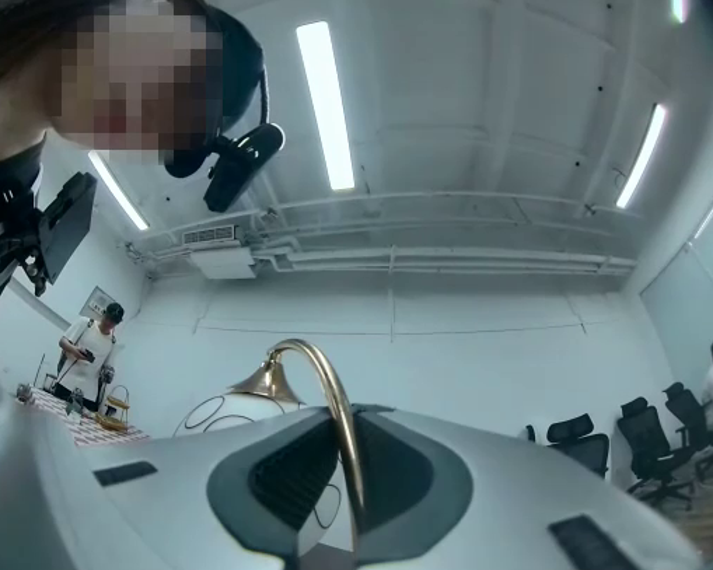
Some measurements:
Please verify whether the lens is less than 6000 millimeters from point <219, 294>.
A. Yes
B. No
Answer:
A.
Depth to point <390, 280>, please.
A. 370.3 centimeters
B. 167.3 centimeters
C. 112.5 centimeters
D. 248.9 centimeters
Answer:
D.
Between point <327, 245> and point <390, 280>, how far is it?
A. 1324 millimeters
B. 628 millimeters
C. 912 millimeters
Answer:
C.
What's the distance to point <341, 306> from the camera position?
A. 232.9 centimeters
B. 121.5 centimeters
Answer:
A.
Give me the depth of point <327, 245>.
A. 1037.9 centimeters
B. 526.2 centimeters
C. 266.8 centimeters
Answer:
C.
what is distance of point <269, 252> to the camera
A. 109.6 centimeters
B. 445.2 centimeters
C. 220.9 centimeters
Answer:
C.
